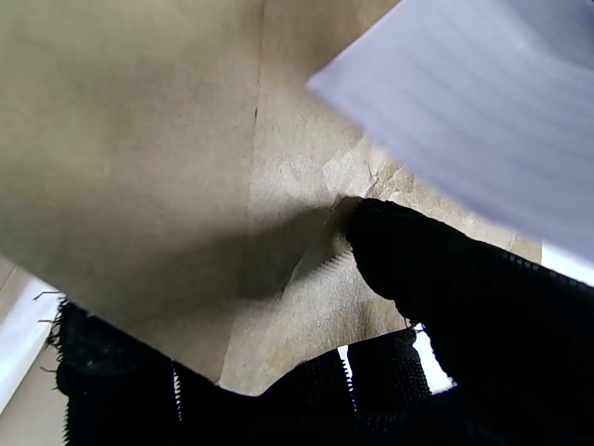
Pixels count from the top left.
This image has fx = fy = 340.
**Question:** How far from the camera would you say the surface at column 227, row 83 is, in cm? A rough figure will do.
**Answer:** 8 cm from the camera.

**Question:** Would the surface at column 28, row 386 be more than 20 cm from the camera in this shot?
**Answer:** yes

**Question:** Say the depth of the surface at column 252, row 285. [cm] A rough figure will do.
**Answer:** It's about 9 cm away.

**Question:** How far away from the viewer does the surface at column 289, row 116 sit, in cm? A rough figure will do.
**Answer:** Roughly 9 cm.

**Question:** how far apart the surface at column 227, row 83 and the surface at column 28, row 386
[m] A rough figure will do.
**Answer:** The distance is about 0.53 m.

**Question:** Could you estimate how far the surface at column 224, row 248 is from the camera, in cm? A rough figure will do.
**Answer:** 8 cm from the camera.

